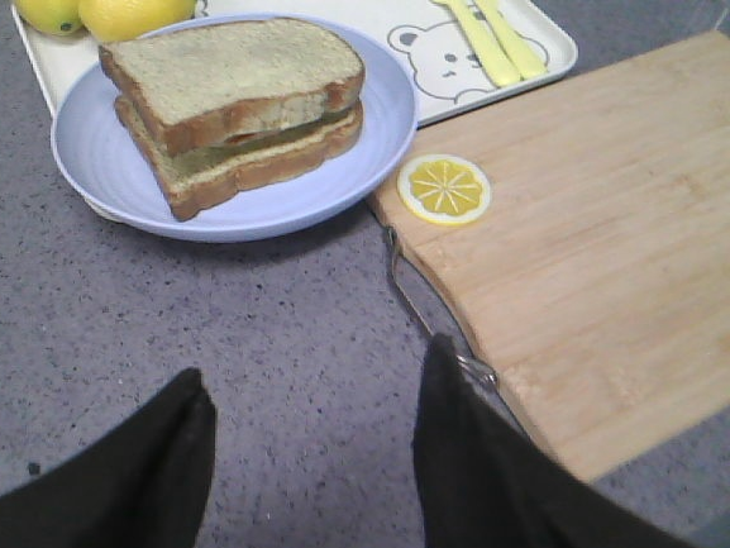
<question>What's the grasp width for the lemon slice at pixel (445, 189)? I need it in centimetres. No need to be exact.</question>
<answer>Something like 6 centimetres.</answer>
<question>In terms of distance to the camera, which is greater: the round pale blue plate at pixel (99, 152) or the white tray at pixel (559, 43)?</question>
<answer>The white tray, it's more distant.</answer>
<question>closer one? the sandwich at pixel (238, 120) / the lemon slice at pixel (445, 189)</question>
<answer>The sandwich, by the look of it.</answer>
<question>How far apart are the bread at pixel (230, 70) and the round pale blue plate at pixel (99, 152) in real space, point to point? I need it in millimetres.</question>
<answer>Best guess: 105 millimetres.</answer>
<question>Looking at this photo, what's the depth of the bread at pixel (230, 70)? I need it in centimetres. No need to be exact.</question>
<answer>The bread at pixel (230, 70) sits about 36 centimetres away.</answer>
